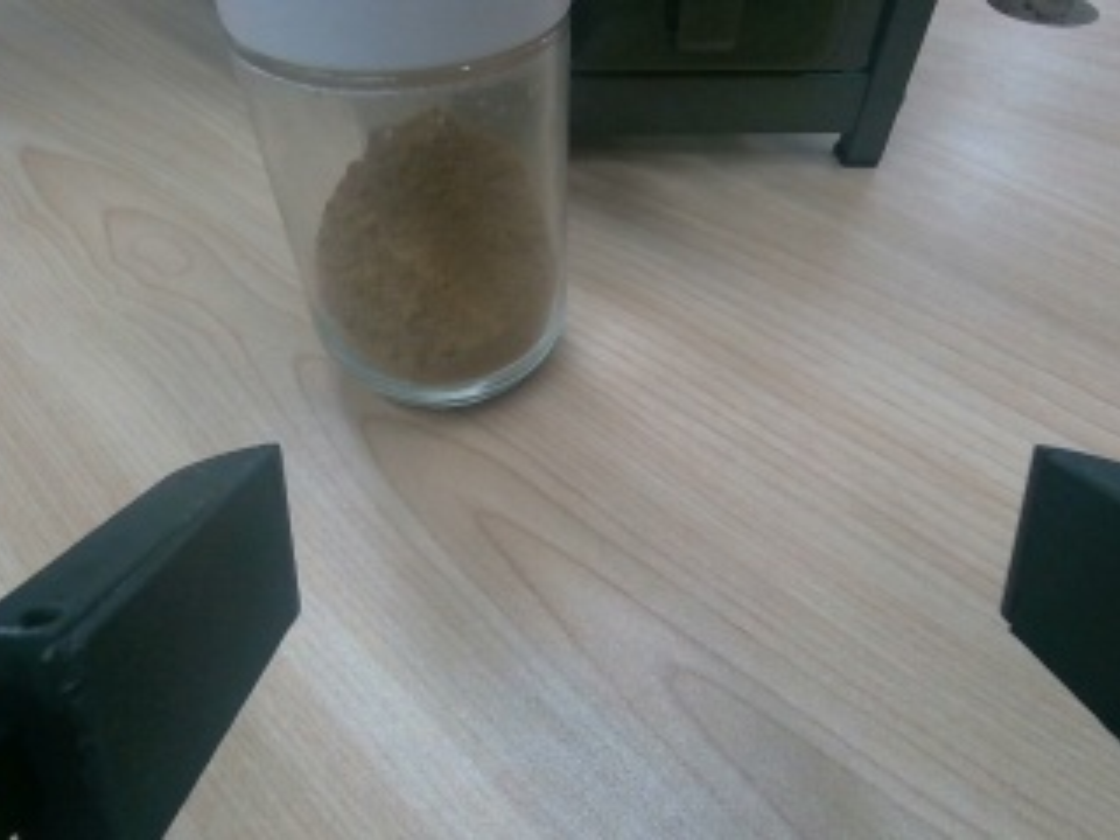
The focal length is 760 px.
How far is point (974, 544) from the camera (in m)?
0.161
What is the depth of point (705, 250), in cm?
23.2
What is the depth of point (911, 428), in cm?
18.4
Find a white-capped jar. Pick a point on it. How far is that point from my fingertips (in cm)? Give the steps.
Where the fingertips would meet: pixel (640, 464), depth: about 11.2 cm
White-capped jar: pixel (435, 225), depth: about 14.7 cm
Ahead = object depth - fingertip depth = 14.7 - 11.2 = 3.5 cm
Right of the fingertips: about -3.7 cm
Down from the fingertips: about -4.4 cm
Total distance = sqrt(ahead^2 + right^2 + down^2) = sqrt(3.5^2 + (-3.7)^2 + (-4.4)^2) = 6.7 cm
